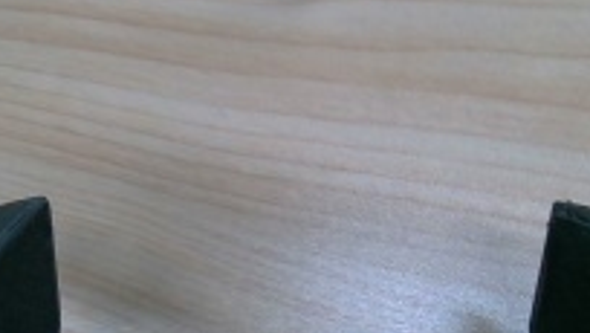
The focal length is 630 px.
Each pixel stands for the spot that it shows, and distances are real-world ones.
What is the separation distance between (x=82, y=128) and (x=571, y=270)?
9.5 centimetres

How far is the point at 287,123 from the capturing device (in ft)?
0.437

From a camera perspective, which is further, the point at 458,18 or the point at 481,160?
the point at 458,18

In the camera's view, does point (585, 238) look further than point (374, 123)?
No

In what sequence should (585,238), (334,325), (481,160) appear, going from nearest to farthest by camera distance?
(585,238)
(334,325)
(481,160)

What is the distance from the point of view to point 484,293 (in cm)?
11.3

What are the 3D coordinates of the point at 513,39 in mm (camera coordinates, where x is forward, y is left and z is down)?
(149, -49, -29)

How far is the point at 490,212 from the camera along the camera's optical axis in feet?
0.403

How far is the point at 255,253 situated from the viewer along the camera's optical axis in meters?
0.116

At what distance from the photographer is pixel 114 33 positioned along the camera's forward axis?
146 millimetres

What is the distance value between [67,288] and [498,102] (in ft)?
0.313

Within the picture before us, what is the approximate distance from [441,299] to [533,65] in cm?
6.2

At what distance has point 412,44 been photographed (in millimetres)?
147

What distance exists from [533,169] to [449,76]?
0.028 m

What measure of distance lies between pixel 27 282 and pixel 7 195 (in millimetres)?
48

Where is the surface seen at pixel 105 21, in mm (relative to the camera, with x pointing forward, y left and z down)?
(148, 45, -34)

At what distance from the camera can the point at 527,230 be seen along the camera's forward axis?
4.76 inches

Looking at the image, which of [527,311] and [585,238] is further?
[527,311]

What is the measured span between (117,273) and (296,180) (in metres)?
0.039

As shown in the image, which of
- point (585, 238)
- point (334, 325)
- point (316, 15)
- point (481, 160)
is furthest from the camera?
point (316, 15)

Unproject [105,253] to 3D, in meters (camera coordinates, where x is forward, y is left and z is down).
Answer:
(0.114, 0.035, 0.016)

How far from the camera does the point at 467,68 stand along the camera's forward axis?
144 millimetres

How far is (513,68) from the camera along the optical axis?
0.144 meters
